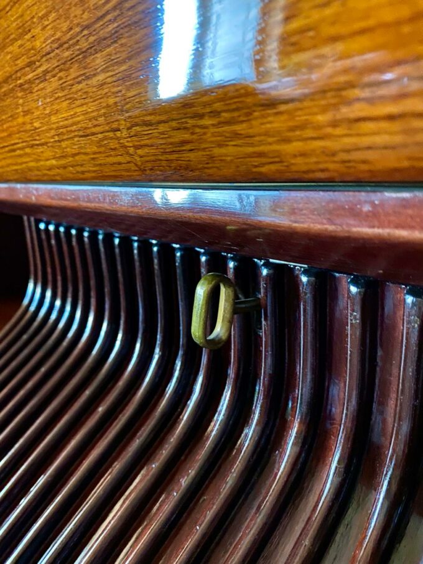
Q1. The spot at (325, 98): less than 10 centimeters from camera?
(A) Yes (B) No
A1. (B) No

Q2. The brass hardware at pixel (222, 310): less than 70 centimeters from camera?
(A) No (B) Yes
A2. (B) Yes

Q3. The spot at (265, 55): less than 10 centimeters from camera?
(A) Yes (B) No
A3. (B) No

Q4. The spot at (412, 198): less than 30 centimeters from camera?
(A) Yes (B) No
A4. (A) Yes

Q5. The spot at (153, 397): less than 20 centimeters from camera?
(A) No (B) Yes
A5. (A) No

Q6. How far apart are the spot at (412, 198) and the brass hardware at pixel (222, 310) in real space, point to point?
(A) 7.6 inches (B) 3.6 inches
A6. (B) 3.6 inches

